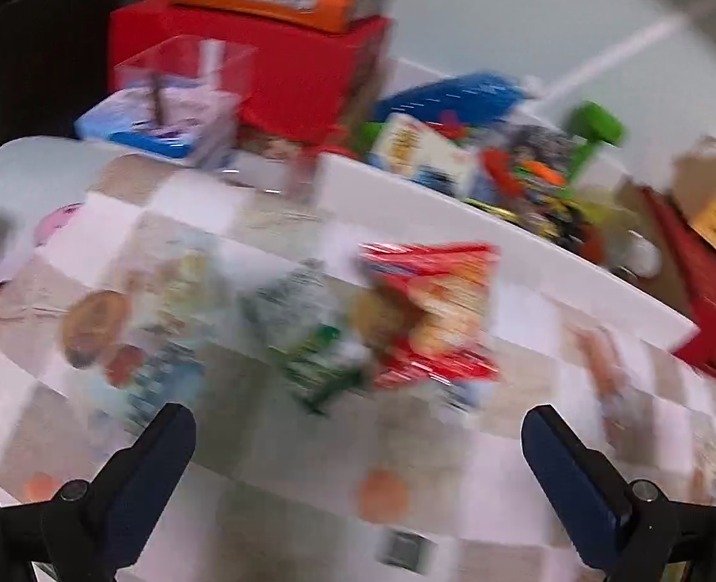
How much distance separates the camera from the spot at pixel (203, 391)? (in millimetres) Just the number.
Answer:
189
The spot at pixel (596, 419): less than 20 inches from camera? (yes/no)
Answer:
Yes.
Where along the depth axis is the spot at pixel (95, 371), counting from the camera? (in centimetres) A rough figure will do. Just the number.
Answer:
17
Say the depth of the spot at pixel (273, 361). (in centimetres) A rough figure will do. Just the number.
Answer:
21
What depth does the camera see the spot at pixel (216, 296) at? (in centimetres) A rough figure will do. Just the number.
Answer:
22
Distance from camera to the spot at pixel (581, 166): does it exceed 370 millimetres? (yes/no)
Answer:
Yes.
